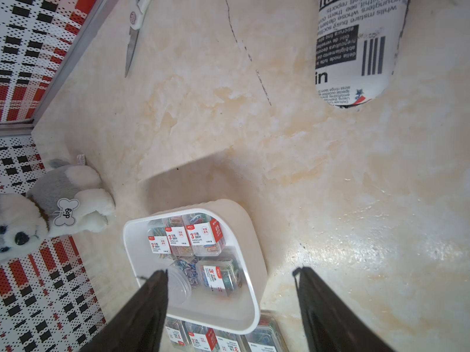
Operator: What lateral correction lines the TCP up with the plush dog seen at (0, 226)?
Robot: left 38.3 centimeters
Operator: Quick one: gripper-relative move to the white storage box seen at (231, 314), all three components?
Robot: right 0.1 centimeters / down 20.6 centimeters / forward 10.6 centimeters
Operator: How far is the plush dog seen at (0, 226) from me, looking through this camera?
Robot: 32.7 centimeters
